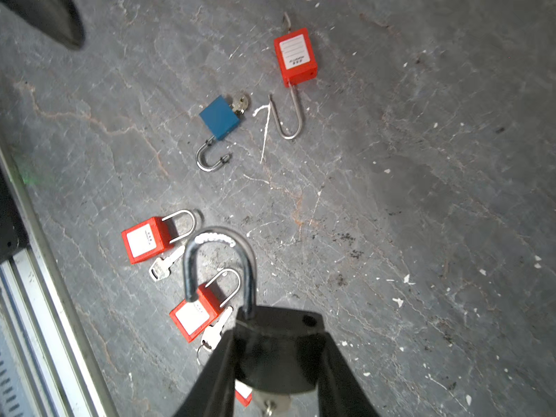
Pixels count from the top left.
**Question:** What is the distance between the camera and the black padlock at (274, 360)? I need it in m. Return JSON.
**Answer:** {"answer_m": 0.08}

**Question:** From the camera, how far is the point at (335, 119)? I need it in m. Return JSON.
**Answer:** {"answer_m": 0.27}

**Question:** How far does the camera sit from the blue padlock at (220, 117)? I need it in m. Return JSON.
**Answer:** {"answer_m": 0.27}

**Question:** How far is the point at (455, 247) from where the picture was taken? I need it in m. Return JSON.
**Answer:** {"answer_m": 0.25}

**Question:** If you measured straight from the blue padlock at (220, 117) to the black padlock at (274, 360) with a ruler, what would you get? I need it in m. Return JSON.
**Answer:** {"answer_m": 0.25}

